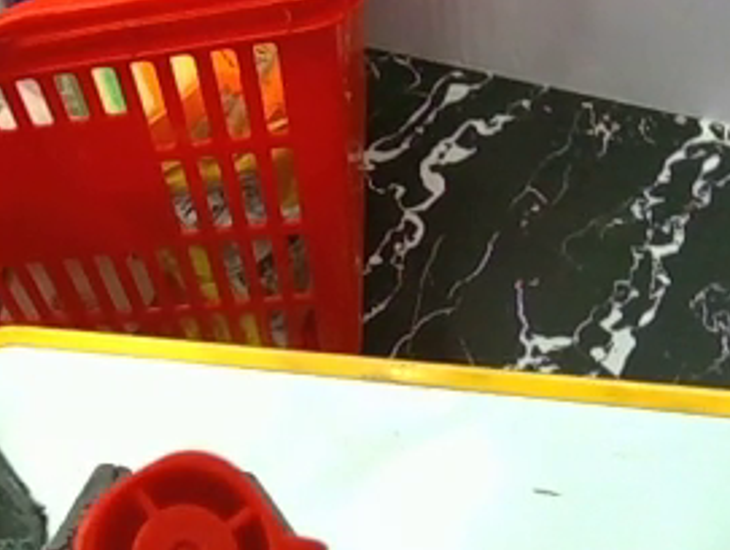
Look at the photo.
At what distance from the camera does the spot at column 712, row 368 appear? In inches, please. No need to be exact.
~20 in.

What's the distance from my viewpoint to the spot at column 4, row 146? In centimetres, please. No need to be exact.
~42 cm.

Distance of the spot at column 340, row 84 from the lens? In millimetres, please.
~409 mm.

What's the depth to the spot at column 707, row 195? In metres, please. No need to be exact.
~0.60 m.

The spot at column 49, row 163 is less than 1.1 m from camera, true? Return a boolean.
True

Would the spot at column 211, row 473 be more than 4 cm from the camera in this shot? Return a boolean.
True

